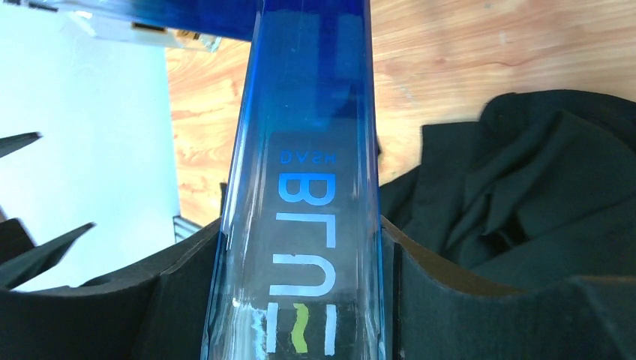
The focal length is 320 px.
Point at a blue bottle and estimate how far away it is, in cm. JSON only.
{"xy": [295, 309], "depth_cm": 9.5}
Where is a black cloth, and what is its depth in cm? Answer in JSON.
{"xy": [513, 202], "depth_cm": 19.8}
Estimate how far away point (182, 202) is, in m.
0.81
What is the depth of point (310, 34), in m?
0.15
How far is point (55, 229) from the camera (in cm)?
69.5
